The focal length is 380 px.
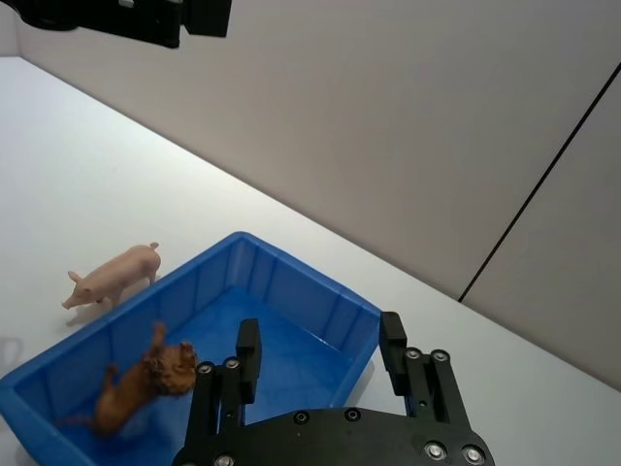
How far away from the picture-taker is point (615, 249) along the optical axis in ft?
1.350

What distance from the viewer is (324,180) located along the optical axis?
55.0cm

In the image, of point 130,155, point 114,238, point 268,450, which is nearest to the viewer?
point 268,450

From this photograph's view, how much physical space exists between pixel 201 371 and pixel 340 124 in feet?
1.384

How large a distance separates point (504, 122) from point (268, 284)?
312 millimetres

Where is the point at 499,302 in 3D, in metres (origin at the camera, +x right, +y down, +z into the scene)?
(0.248, 0.090, 0.496)

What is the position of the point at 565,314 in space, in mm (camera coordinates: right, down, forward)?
(313, 99, 463)

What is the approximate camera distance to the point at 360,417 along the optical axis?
0.112 meters

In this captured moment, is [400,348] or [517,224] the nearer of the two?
[400,348]

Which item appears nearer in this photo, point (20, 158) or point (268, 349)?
point (268, 349)

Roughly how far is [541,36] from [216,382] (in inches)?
17.03

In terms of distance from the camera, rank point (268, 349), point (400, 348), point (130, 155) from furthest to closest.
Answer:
point (130, 155) > point (268, 349) > point (400, 348)

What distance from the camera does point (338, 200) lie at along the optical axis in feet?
1.811

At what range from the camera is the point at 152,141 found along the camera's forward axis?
625 millimetres

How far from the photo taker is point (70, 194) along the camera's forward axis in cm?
47.7

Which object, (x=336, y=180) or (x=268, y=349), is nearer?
(x=268, y=349)

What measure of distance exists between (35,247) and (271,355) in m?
0.277

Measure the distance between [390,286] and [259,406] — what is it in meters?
0.245

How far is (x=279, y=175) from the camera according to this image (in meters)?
0.581

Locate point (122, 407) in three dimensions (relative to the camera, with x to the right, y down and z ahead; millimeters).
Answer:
(-138, 129, 280)

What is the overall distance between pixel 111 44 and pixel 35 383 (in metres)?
0.599

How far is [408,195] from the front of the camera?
1.642 feet

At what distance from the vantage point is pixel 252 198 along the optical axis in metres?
0.574
